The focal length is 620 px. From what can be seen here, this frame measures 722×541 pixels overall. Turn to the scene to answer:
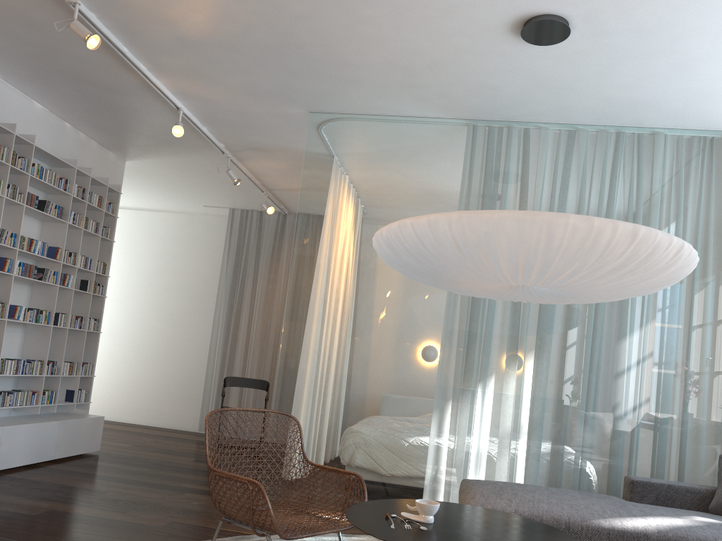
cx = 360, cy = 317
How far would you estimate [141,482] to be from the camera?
15.1ft

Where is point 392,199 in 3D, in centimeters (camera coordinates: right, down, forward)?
(22, -81, 431)

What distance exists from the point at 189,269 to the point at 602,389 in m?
5.60

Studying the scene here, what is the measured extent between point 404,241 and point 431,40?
1.36 meters

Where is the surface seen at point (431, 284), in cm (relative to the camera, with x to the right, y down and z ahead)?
(35, -17, 312)

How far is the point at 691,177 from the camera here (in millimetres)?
4026

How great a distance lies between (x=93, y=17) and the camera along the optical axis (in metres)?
3.47

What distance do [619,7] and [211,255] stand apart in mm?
6006

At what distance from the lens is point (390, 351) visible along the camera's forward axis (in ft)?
13.8

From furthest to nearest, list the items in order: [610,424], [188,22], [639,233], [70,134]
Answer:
1. [70,134]
2. [610,424]
3. [188,22]
4. [639,233]

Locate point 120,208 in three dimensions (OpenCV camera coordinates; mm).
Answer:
(-3180, -1443, 8235)

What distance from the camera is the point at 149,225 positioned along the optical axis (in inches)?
321

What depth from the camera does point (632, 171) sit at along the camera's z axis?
4083mm

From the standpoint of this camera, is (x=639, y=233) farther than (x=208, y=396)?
No

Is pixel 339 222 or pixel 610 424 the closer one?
pixel 610 424

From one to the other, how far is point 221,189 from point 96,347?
7.32ft

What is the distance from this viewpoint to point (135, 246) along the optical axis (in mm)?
8150

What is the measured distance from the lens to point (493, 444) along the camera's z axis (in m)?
4.04

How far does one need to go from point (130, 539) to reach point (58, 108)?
3518mm

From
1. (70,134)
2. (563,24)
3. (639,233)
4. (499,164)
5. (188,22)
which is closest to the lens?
(639,233)

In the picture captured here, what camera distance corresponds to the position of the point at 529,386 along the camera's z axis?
159 inches

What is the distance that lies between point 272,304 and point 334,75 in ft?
12.8
